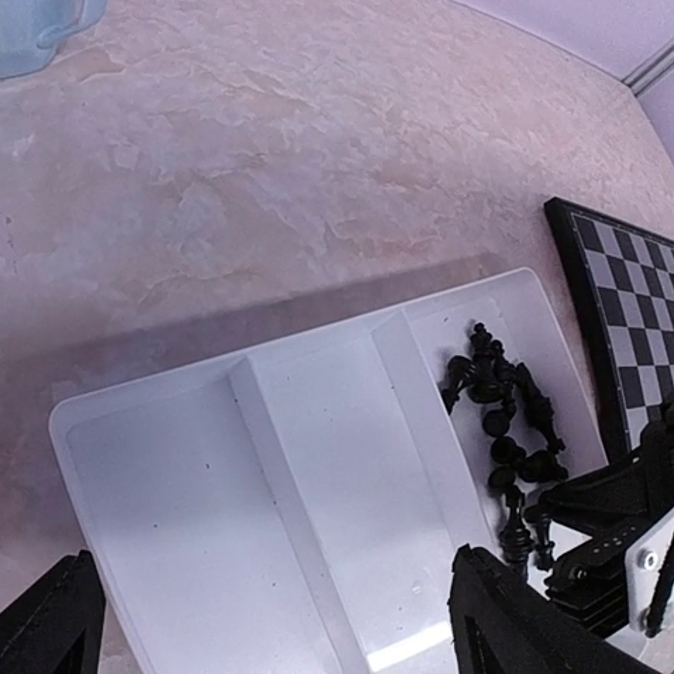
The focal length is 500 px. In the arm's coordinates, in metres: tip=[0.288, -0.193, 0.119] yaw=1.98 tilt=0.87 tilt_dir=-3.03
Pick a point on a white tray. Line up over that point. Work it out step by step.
White tray: pixel (277, 497)
Going straight down, the gripper lands at: (186, 551)
Gap right in the picture ≈ 0.039 m
Gap up in the picture ≈ 0.023 m
Picture right, in the arm's axes = (cos(yaw), sin(yaw)) = (cos(1.98), sin(1.98)) = (-0.398, 0.917)
Picture up, in the arm's axes = (-sin(yaw), cos(yaw)) = (-0.917, -0.398)
Move = gap right · picture right + gap up · picture up = 0.039 · (-0.398, 0.917) + 0.023 · (-0.917, -0.398) = (-0.037, 0.027) m
Target = tip + move = (0.288, -0.193) + (-0.037, 0.027) = (0.251, -0.166) m
Distance to move = √((-0.037)² + 0.027²) = 0.046 m
Lined up before moving (within 0.02 m)? 0.046 ≥ 0.02, so no
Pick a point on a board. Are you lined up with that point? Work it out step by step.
Board: pixel (643, 336)
Going straight down, the gripper lands at: (186, 551)
Gap right in the picture ≈ 0.352 m
Gap up in the picture ≈ 0.122 m
Picture right, in the arm's axes = (cos(yaw), sin(yaw)) = (cos(1.98), sin(1.98)) = (-0.398, 0.917)
Picture up, in the arm's axes = (-sin(yaw), cos(yaw)) = (-0.917, -0.398)
Move = gap right · picture right + gap up · picture up = 0.352 · (-0.398, 0.917) + 0.122 · (-0.917, -0.398) = (-0.252, 0.274) m
Target = tip + move = (0.288, -0.193) + (-0.252, 0.274) = (0.036, 0.081) m
Distance to move = √((-0.252)² + 0.274²) = 0.372 m
Lined up (within 0.02 m)? 0.372 ≥ 0.02, so no
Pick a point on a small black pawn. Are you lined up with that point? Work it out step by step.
Small black pawn: pixel (537, 515)
Going straight down, the gripper lands at: (186, 551)
Gap right in the picture ≈ 0.191 m
Gap up in the picture ≈ 0.002 m
Picture right, in the arm's axes = (cos(yaw), sin(yaw)) = (cos(1.98), sin(1.98)) = (-0.398, 0.917)
Picture up, in the arm's axes = (-sin(yaw), cos(yaw)) = (-0.917, -0.398)
Move = gap right · picture right + gap up · picture up = 0.191 · (-0.398, 0.917) + 0.002 · (-0.917, -0.398) = (-0.078, 0.174) m
Target = tip + move = (0.288, -0.193) + (-0.078, 0.174) = (0.210, -0.019) m
Distance to move = √((-0.078)² + 0.174²) = 0.191 m
Lined up (within 0.02 m)? 0.191 ≥ 0.02, so no
